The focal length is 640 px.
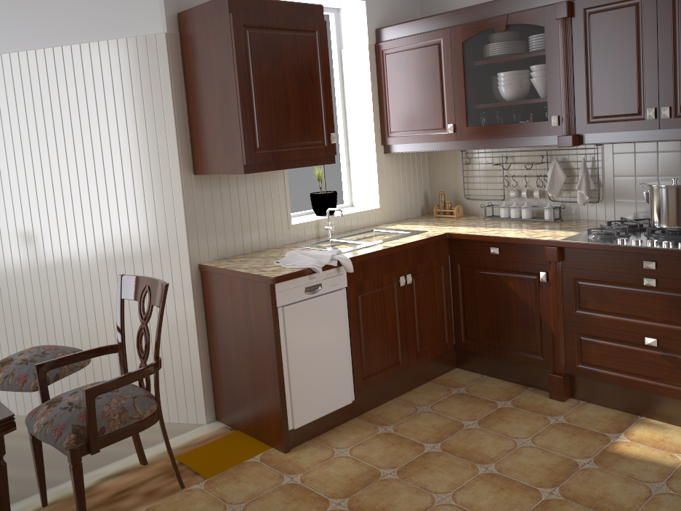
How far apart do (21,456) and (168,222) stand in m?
1.31

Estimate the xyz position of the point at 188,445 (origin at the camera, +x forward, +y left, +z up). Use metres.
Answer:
(3.13, 0.72, -0.90)

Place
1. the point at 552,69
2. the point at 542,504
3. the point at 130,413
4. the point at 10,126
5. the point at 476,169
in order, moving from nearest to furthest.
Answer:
1. the point at 130,413
2. the point at 542,504
3. the point at 552,69
4. the point at 10,126
5. the point at 476,169

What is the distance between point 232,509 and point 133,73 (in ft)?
6.60

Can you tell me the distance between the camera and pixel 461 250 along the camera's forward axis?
357 centimetres

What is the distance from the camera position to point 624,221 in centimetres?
327

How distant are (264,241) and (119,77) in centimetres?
111

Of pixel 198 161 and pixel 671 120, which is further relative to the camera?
pixel 198 161

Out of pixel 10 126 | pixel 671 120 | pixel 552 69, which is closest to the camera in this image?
pixel 671 120

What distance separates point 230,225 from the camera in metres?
3.33

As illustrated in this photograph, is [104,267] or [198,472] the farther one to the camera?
[104,267]

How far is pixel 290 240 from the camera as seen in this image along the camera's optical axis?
11.8 feet

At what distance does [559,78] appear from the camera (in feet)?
10.1

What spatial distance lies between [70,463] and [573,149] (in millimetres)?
2897

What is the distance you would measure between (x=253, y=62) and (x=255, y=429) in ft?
5.58

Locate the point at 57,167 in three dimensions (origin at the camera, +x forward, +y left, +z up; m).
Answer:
(3.27, 1.45, 0.45)

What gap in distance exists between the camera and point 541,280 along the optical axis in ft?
10.6

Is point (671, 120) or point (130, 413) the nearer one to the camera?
point (130, 413)

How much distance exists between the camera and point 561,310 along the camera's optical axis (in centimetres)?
318

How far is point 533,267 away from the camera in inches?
128

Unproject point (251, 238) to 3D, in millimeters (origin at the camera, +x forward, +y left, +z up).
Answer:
(3423, 472, 90)

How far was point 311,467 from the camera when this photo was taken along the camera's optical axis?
2816mm

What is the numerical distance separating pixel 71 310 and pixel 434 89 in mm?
2334
